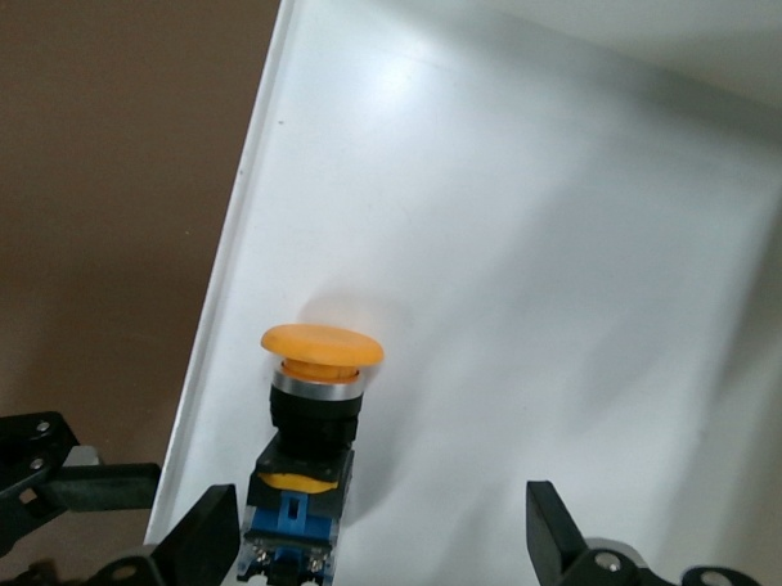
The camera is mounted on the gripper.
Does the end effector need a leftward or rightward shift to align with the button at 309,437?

left

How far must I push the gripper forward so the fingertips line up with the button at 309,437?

0.079 m

